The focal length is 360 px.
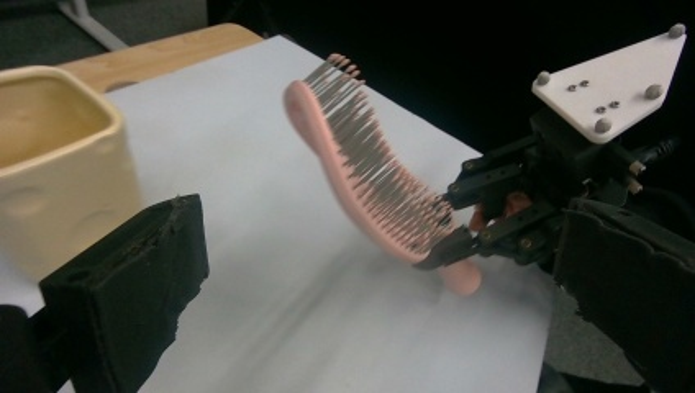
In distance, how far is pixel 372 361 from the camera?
0.878ft

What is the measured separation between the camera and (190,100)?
1.330 ft

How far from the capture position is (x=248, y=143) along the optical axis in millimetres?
385

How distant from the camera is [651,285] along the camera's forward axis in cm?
6.6

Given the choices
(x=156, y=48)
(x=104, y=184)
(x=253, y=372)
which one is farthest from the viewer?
(x=156, y=48)

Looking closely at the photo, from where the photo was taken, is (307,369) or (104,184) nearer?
(104,184)

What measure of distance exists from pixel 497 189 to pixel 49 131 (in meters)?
0.31

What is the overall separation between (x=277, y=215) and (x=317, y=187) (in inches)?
2.21

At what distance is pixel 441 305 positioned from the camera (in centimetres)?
31.6

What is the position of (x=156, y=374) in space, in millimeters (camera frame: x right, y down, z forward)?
(-122, 113, 226)

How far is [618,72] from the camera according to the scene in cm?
18.9

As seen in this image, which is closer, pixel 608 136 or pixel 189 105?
pixel 608 136

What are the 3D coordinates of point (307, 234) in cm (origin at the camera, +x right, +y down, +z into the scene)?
(-3.7, 3.5, 32.7)

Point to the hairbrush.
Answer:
[369, 179]

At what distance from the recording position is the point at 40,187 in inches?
7.25

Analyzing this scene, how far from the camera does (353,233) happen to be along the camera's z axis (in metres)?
0.34

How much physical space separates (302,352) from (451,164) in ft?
0.99

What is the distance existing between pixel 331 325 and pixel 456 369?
10.5 centimetres
